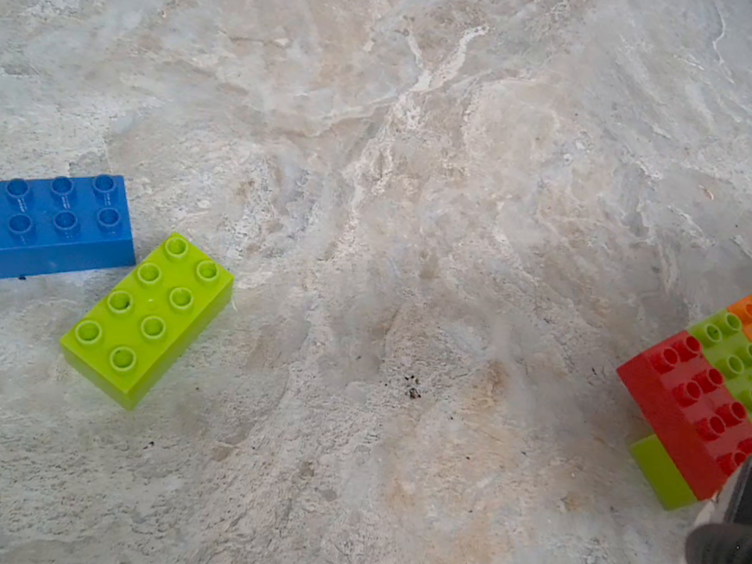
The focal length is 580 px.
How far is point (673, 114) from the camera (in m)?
0.40
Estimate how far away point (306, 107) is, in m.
0.31
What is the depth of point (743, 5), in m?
0.49
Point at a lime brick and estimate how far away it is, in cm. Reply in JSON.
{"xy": [142, 326], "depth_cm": 21.4}
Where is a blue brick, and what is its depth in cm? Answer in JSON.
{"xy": [44, 226], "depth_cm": 22.6}
